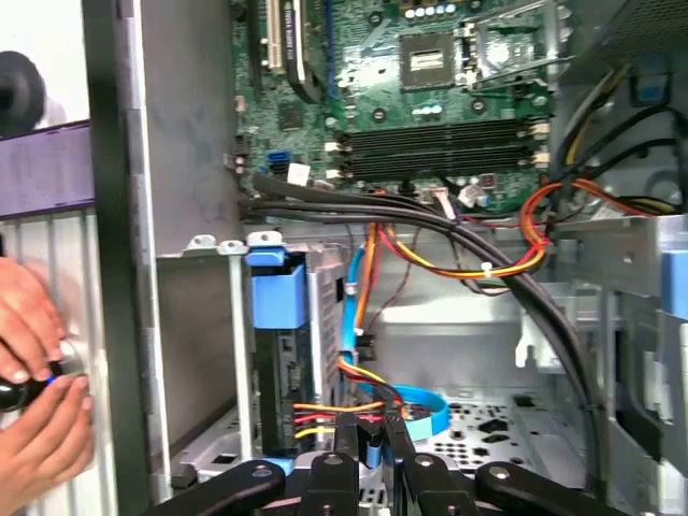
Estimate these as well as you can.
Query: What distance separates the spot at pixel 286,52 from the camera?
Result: 0.275 m.
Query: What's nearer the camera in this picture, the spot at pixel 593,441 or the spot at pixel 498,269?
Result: The spot at pixel 593,441.
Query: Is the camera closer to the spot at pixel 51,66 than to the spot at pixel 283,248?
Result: No.
